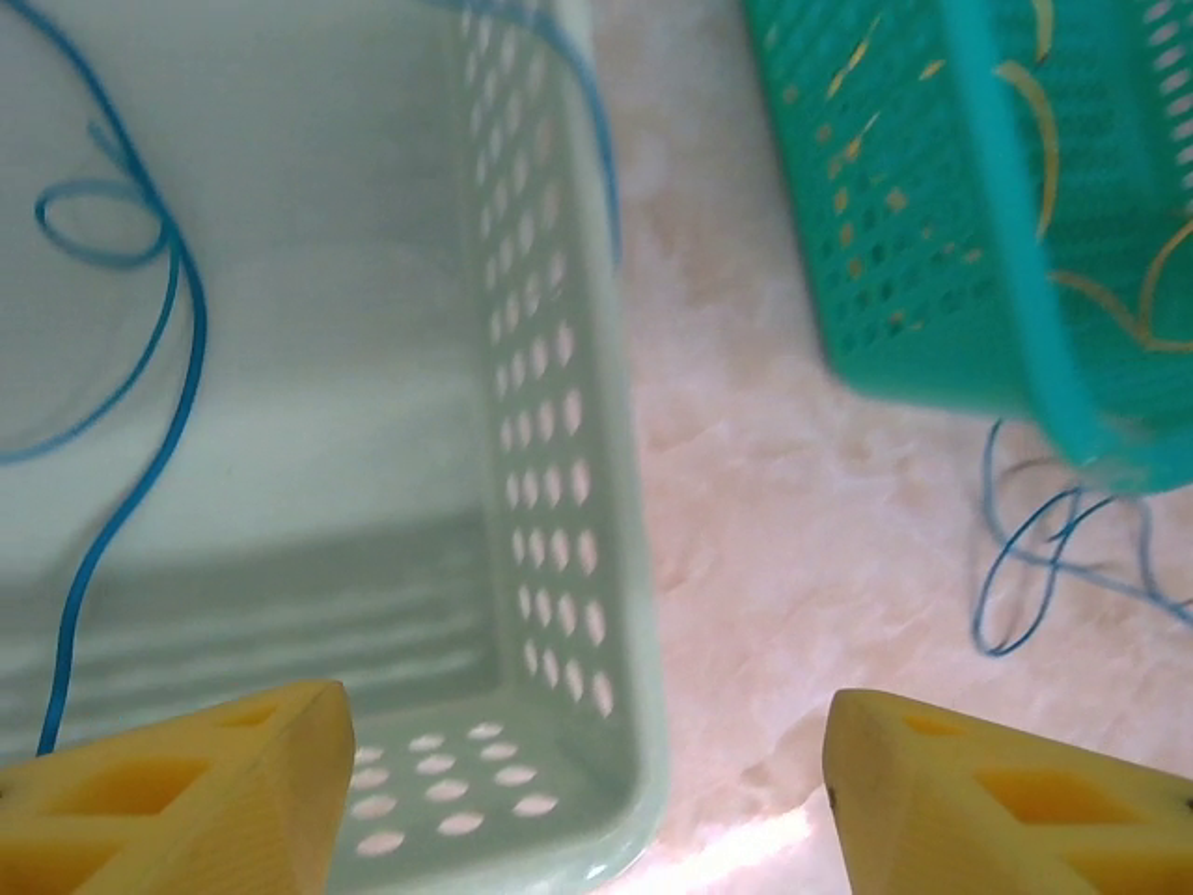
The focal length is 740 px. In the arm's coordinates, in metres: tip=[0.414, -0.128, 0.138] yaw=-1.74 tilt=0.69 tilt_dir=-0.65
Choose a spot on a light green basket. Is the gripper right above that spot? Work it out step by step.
Light green basket: at (396, 511)
Going straight down, the gripper lands at: (433, 634)
Error right in the image ≈ -0.012 m
Error up in the image ≈ 0.033 m
Image right, in the arm's axes = (cos(yaw), sin(yaw)) = (cos(-1.74), sin(-1.74)) = (-0.168, -0.986)
Image up, in the arm's axes = (-sin(yaw), cos(yaw)) = (0.986, -0.168)
Move = error right × image right + error up × image up = -0.012 × (-0.168, -0.986) + 0.033 × (0.986, -0.168) = (0.035, 0.006) m
Goal = tip + move = (0.414, -0.128) + (0.035, 0.006) = (0.449, -0.122) m
Length of the move = √(0.035² + 0.006²) = 0.036 m
Lined up (within 0.02 m)? 0.036 ≥ 0.02, so no
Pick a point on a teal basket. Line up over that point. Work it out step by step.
Teal basket: at (988, 153)
Going straight down, the gripper lands at: (433, 634)
Error right in the image ≈ 0.091 m
Error up in the image ≈ 0.104 m
Image right, in the arm's axes = (cos(yaw), sin(yaw)) = (cos(-1.74), sin(-1.74)) = (-0.168, -0.986)
Image up, in the arm's axes = (-sin(yaw), cos(yaw)) = (0.986, -0.168)
Move = error right × image right + error up × image up = 0.091 × (-0.168, -0.986) + 0.104 × (0.986, -0.168) = (0.087, -0.107) m
Goal = tip + move = (0.414, -0.128) + (0.087, -0.107) = (0.501, -0.235) m
Length of the move = √(0.087² + (-0.107)²) = 0.138 m
Lined up before the move (within 0.02 m)? 0.138 ≥ 0.02, so no
